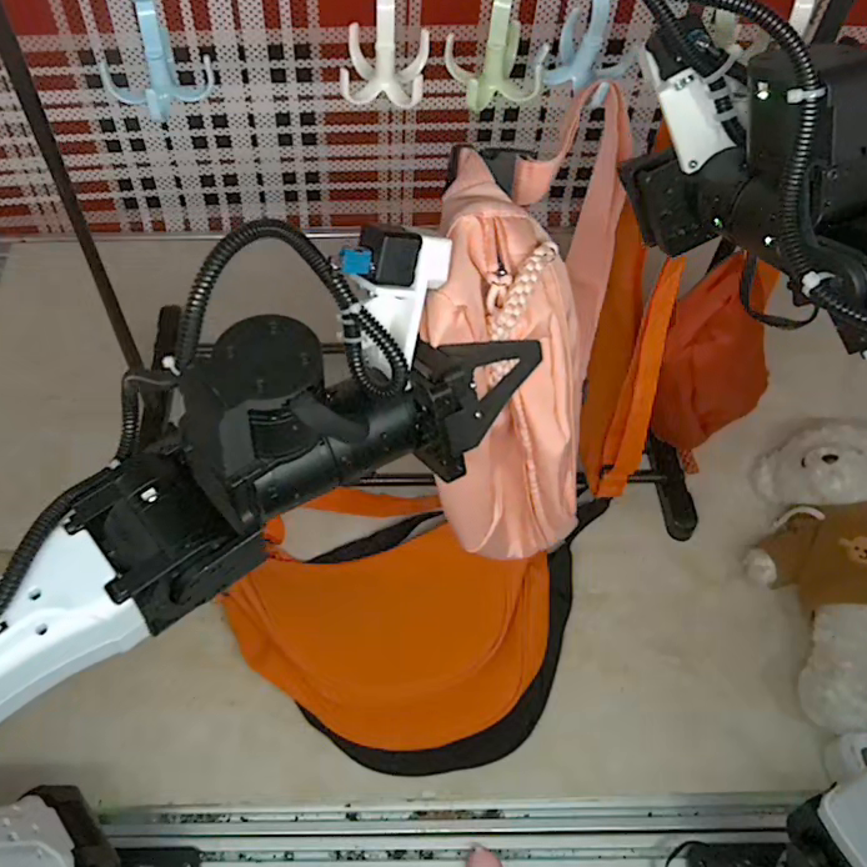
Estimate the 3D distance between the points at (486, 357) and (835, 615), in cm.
52.4
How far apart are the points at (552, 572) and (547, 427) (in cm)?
36.2
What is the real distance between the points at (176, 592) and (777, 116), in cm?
40.5
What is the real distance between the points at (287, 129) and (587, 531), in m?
0.610
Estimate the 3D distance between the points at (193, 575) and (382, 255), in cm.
19.7
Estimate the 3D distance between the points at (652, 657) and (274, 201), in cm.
74.4
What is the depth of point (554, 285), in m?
0.597
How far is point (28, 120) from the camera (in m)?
0.722
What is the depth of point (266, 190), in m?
1.248
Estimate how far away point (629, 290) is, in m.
0.865
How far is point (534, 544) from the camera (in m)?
0.672
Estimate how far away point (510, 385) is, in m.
0.576
